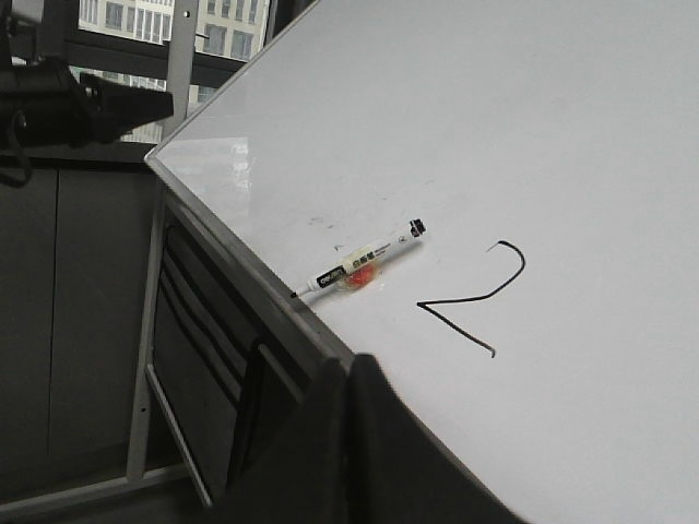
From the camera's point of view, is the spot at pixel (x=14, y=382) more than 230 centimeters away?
No.
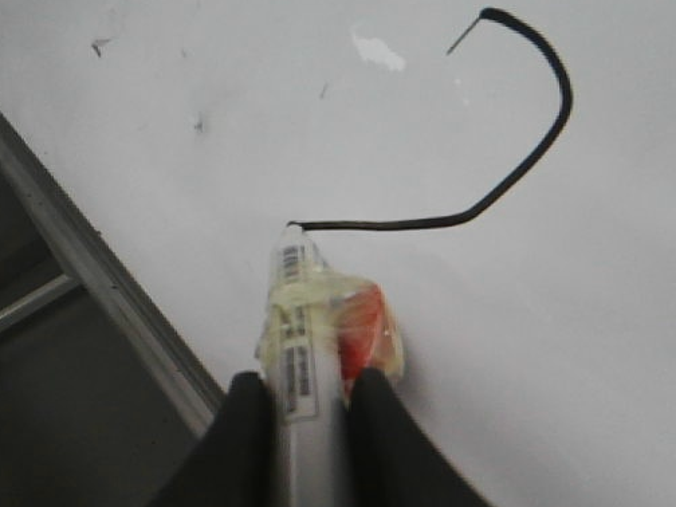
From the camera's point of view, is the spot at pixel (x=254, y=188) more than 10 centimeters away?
Yes.
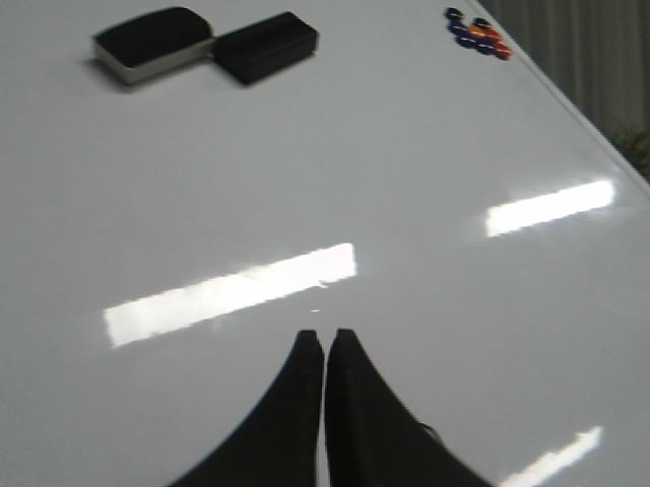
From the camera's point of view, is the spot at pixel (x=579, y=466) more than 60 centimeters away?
No.
